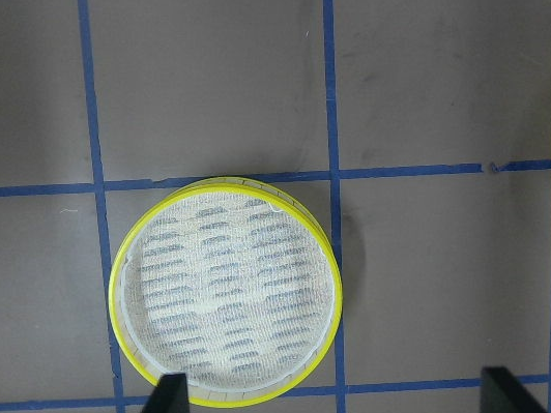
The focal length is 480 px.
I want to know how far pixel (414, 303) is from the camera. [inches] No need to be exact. 20 in
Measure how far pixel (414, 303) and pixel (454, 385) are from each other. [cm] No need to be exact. 11 cm
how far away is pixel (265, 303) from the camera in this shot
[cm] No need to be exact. 49 cm
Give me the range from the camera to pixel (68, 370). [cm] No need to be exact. 54 cm
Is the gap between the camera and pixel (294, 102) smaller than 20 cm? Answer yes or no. No
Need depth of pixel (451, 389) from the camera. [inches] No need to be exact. 21 in
